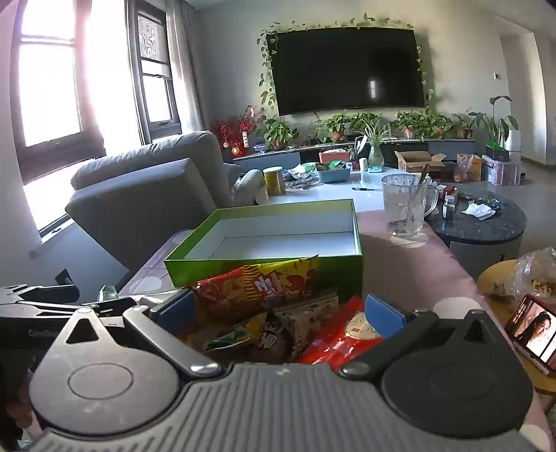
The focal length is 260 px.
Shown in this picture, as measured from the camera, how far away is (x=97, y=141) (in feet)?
3.889

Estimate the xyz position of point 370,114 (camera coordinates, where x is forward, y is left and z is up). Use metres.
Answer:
(2.229, -0.879, 1.135)

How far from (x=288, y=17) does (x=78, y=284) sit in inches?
110.63

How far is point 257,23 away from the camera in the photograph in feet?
6.520

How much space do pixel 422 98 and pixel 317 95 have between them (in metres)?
1.133

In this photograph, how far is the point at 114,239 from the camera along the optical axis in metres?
0.793

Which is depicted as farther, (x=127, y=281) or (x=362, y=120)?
(x=362, y=120)

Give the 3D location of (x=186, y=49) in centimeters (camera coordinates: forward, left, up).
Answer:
(190.0, 90.8, 174.2)

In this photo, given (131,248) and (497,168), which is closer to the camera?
(131,248)

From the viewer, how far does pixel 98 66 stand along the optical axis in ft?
3.708

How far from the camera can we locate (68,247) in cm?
91.0

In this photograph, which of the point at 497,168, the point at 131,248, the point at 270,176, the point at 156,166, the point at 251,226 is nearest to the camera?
the point at 251,226

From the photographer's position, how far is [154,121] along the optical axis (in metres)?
1.899

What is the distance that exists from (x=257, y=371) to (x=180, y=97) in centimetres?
253.8

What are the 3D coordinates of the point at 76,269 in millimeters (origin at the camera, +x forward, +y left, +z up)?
(940, 980, -185)

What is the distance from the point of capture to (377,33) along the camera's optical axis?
1.897m

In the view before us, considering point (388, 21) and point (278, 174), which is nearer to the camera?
point (278, 174)

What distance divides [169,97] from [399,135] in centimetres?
231.4

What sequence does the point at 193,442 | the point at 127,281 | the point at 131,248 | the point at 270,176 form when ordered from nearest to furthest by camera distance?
the point at 193,442 < the point at 131,248 < the point at 270,176 < the point at 127,281

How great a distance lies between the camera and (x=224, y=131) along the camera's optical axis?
2.333 m

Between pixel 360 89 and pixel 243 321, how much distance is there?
2611mm

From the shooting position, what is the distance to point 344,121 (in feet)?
7.393

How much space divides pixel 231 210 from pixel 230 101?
231.5cm
